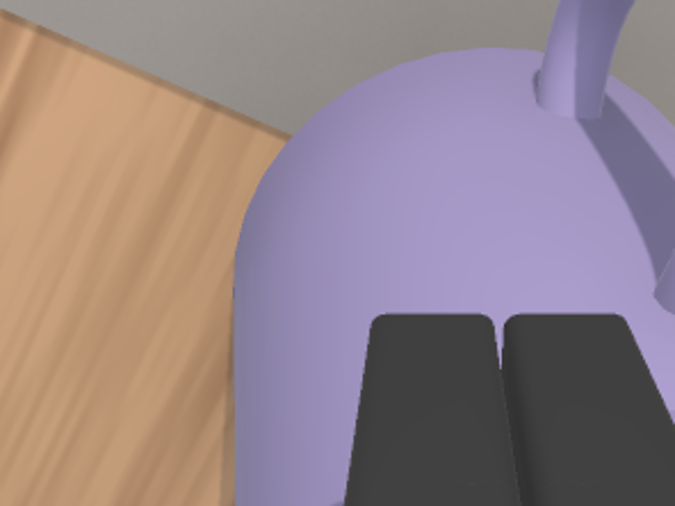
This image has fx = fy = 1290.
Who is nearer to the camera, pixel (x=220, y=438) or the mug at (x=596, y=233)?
the mug at (x=596, y=233)
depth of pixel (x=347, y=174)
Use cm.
I'd say 19.0 cm.
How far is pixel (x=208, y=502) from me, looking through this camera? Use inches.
Close to 10.0 in.
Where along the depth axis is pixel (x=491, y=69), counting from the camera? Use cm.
Approximately 20.5 cm.
